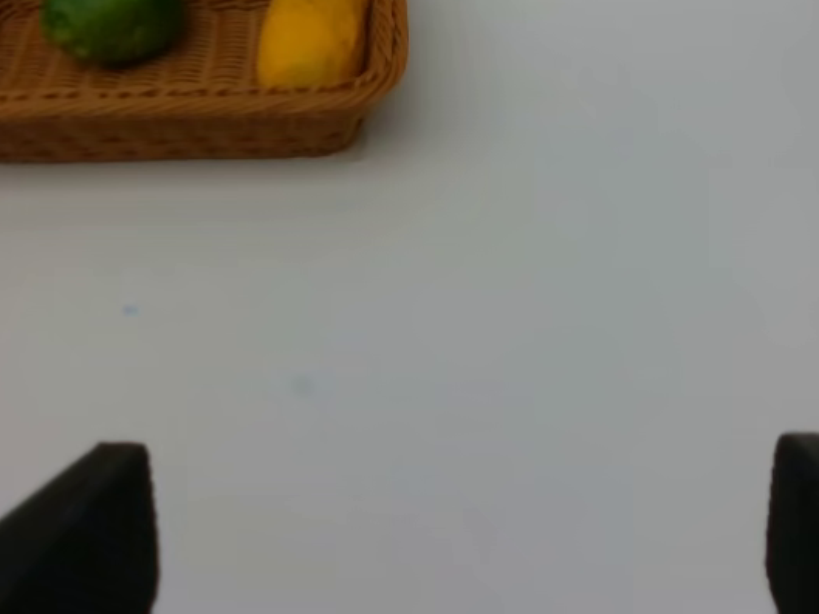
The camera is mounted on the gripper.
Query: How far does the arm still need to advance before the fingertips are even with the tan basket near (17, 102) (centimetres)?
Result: 37.2 centimeters.
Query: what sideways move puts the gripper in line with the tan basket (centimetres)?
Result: Left: 21.4 centimeters.
